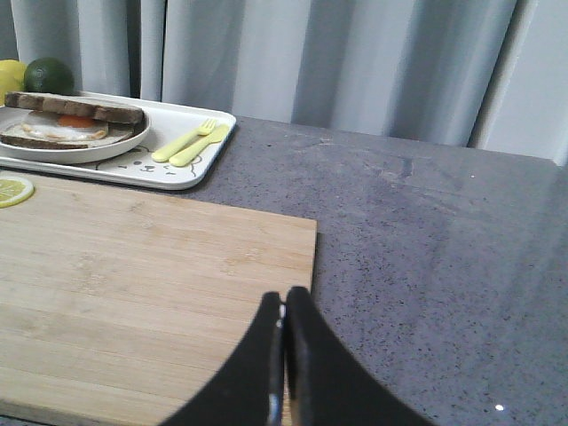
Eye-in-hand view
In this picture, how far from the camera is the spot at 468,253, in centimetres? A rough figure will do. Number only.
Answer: 44
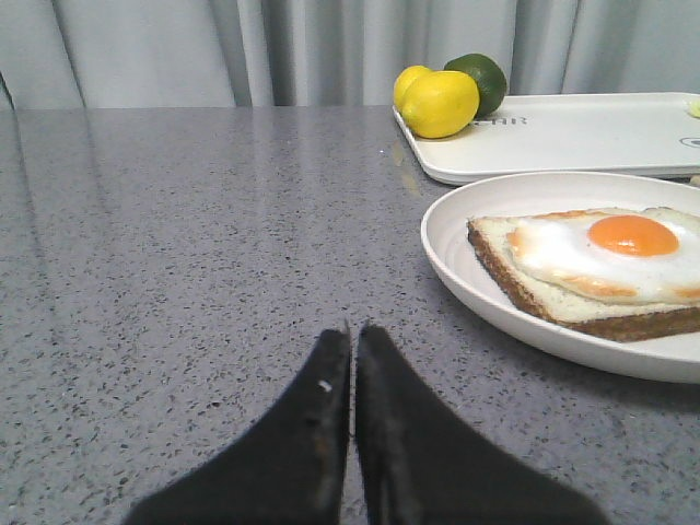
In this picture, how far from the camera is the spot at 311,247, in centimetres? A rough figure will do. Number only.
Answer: 33
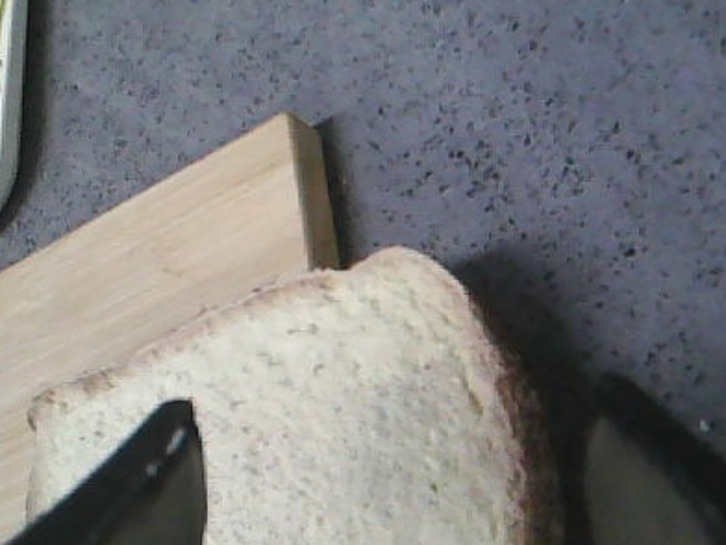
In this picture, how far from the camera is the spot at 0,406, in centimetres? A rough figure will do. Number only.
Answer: 30
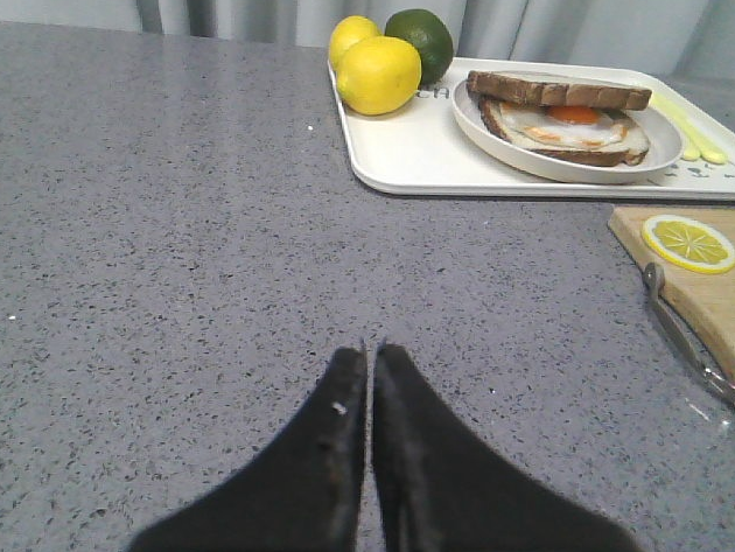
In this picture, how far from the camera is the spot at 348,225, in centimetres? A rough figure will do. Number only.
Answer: 38
